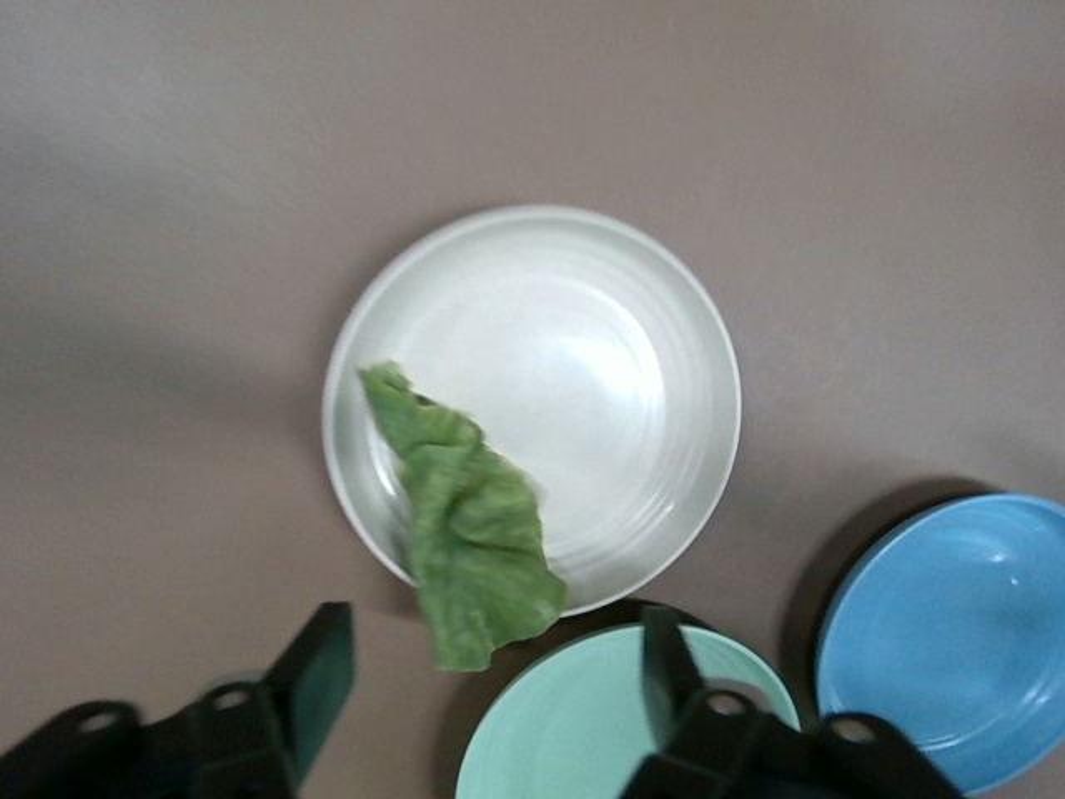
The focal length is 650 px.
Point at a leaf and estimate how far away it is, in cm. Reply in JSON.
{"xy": [490, 591], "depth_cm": 30.4}
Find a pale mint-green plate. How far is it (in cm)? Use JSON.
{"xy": [568, 733], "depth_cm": 36.3}
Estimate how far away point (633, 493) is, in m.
0.337
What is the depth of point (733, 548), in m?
0.364
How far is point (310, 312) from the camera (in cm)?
30.1
